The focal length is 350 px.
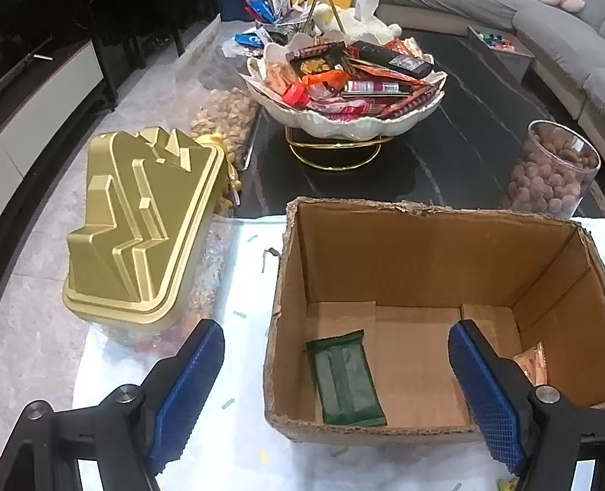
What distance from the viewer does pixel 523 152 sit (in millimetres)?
326

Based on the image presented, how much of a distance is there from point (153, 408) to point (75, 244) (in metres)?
0.204

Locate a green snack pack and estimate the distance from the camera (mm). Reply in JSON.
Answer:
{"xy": [345, 377], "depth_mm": 286}

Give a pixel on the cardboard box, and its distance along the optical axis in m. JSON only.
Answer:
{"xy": [432, 267], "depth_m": 0.280}

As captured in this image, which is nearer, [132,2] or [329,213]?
[329,213]

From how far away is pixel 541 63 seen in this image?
115.0 cm

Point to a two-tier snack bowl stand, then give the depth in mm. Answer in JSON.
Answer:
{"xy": [346, 91], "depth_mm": 403}

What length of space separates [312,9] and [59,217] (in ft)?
3.535

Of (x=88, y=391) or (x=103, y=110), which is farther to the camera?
(x=103, y=110)

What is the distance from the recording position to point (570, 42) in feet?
2.993

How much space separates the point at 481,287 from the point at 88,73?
63.80 inches

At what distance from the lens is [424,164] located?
0.480 meters

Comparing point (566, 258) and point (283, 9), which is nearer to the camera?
point (566, 258)

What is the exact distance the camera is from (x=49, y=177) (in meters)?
1.123

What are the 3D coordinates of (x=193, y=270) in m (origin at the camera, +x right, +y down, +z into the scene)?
(-0.094, 0.022, 0.290)

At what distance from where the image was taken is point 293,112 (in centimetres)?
38.9

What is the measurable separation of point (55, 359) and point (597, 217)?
125.1cm

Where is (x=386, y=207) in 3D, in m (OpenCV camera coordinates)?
(0.057, -0.026, 0.233)

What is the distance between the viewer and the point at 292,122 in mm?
404

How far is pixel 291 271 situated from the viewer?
0.232m
